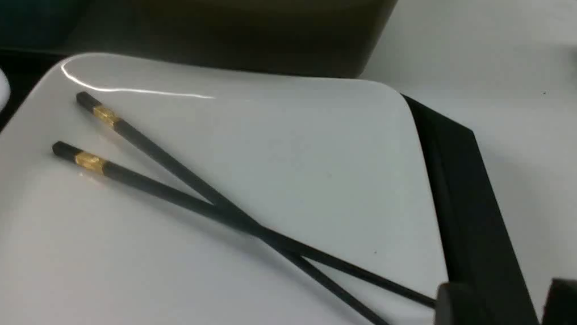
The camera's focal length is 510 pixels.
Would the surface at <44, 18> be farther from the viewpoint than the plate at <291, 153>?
yes

